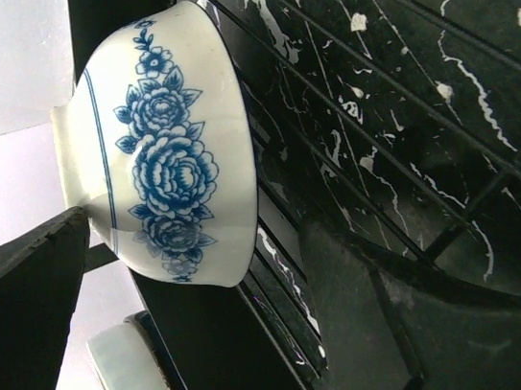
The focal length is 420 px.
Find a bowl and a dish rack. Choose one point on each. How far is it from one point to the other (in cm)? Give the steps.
Bowl: at (152, 128), depth ≈ 12.4 cm
Dish rack: at (420, 42), depth ≈ 11.9 cm
Offset across the image ≈ 8.2 cm
Depth offset = 12.4 − 11.9 = 0.5 cm
Straight-line distance = √(offset across the image² + depth offset²) = √(8.2² + 0.5²) = 8.2 cm
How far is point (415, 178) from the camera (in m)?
0.134
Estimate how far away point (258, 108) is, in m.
0.199
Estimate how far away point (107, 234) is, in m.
0.136
